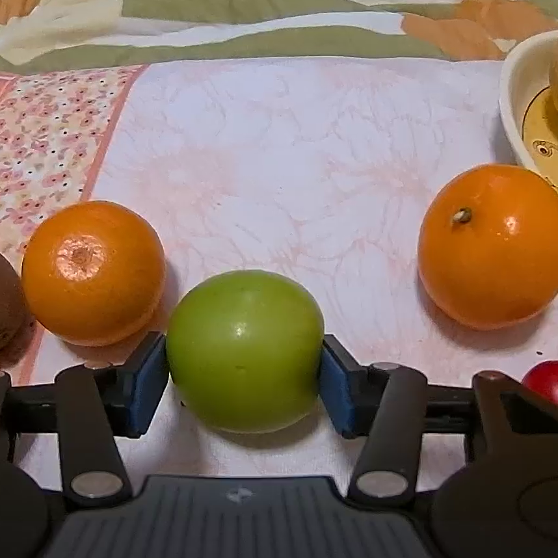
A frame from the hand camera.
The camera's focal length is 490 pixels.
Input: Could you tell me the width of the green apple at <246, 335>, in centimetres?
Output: 4.3cm
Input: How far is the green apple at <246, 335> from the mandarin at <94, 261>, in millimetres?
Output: 74mm
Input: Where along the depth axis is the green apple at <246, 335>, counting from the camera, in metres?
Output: 0.123m
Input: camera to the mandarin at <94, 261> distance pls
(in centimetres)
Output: 17.1cm
